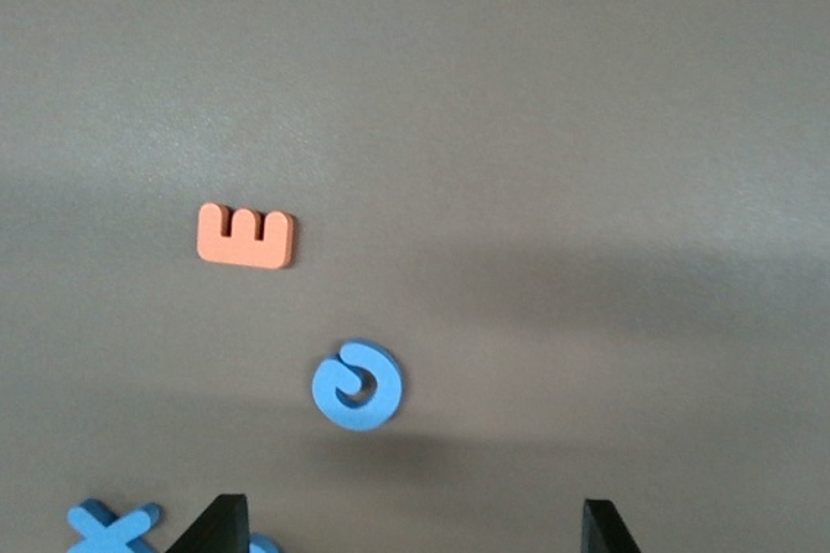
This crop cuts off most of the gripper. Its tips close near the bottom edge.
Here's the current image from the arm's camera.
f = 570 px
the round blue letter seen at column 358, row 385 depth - 208 mm.
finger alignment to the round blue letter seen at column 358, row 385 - Left by 24 mm, then up by 31 mm.
